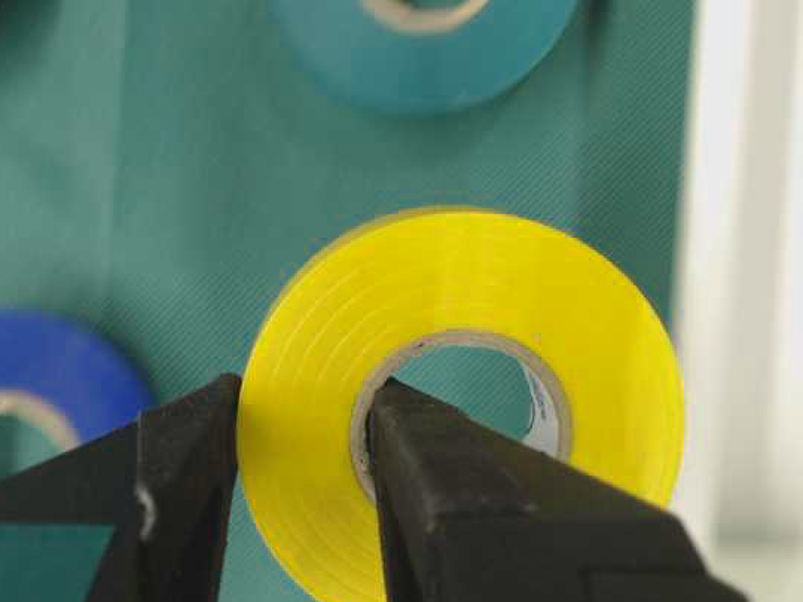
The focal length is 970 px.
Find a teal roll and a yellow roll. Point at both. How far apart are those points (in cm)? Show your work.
Teal roll: pixel (397, 55), depth ≈ 21.8 cm
Yellow roll: pixel (414, 281), depth ≈ 13.9 cm
Gap across the image ≈ 5.8 cm
Depth gap = 21.8 − 13.9 = 7.9 cm
Distance = √(gap across the image² + depth gap²) = √(5.8² + 7.9²) = 9.8 cm
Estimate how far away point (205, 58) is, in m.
0.234
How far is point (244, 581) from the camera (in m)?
0.244
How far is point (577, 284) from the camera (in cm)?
14.1
